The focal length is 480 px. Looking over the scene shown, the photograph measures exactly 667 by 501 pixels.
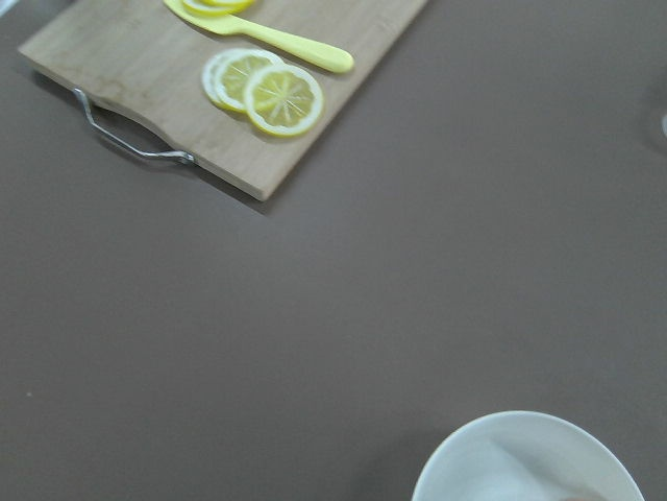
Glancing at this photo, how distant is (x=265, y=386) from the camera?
0.30 meters

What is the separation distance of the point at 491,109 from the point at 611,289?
0.16m

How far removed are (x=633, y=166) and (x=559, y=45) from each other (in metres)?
0.12

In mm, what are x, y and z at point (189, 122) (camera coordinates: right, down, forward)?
(-104, -94, 350)

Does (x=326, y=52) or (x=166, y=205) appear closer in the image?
(x=166, y=205)

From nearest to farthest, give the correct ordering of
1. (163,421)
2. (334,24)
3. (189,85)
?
(163,421)
(189,85)
(334,24)

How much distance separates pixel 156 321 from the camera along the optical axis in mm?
314

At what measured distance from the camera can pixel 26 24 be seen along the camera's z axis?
0.41m

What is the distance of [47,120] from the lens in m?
0.37

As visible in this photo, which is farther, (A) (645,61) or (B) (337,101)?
(A) (645,61)

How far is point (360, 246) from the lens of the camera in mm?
336

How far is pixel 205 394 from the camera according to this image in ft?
0.97

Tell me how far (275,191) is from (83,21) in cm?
21.3

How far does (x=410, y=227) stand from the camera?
0.34 m

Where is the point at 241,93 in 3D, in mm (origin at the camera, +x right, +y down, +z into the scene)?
(-67, -115, 349)

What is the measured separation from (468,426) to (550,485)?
2.93 inches

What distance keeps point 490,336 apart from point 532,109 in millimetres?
190

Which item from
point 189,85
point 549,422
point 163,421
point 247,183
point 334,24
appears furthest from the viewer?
point 334,24

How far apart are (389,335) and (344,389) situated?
4.5cm

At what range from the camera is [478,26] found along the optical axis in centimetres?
41.7

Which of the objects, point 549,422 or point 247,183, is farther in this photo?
point 247,183

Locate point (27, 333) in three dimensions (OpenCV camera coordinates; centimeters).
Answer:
(-19.6, 5.1, 30.9)

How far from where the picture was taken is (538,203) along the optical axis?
35.2 centimetres
